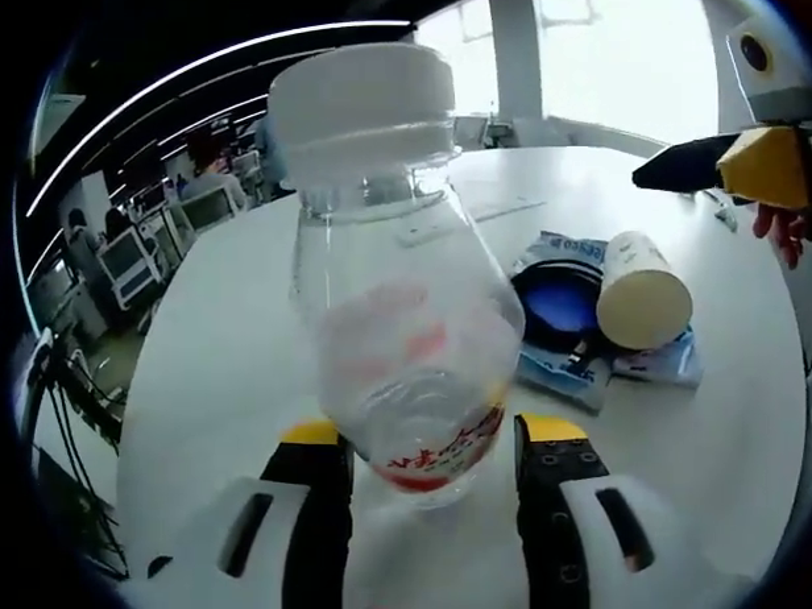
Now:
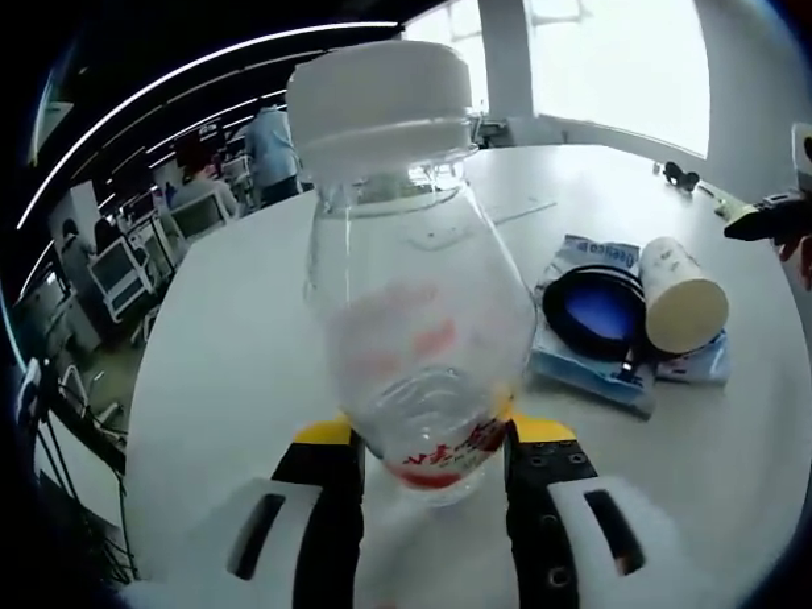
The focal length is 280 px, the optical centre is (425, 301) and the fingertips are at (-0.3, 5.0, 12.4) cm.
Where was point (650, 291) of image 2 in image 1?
[604, 284]
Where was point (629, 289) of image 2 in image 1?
[595, 284]
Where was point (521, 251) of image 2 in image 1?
[508, 252]
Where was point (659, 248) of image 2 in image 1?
[621, 241]
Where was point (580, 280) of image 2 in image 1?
[545, 274]
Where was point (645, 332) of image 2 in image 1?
[598, 325]
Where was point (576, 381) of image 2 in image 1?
[520, 370]
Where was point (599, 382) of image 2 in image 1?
[541, 372]
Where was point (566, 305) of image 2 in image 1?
[526, 297]
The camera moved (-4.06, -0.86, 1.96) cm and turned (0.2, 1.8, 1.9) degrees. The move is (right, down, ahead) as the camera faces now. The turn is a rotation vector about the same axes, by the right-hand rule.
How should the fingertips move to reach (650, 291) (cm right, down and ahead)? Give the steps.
In image 1: (604, 284)
Lens distortion: too large to triangulate
Depth by eye ≈ 15.2 cm
Right of the camera ≈ 16.0 cm
Down from the camera ≈ -0.7 cm
From the fingertips = (right, down, depth) − fingertips = (16.0, -0.7, 15.2) − (-0.3, 5.0, 12.4) = (16.3, -5.7, 2.8) cm
If I closed now, would that point be between the fingertips? no
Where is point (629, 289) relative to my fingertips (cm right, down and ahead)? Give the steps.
In image 1: (595, 284)
Lens distortion: too large to triangulate
Depth by eye ≈ 21.6 cm
Right of the camera ≈ 19.6 cm
Down from the camera ≈ -1.1 cm
From the fingertips = (right, down, depth) − fingertips = (19.6, -1.1, 21.6) − (-0.3, 5.0, 12.4) = (19.9, -6.1, 9.2) cm
If I closed now, would that point be between the fingertips? no
